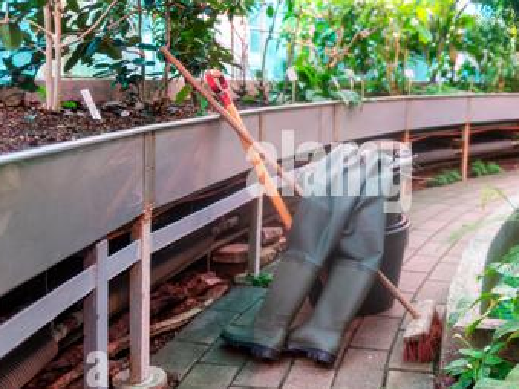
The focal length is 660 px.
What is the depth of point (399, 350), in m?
2.77
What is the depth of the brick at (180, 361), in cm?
285.2
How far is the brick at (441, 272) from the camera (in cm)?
404.3
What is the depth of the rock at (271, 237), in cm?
434.4
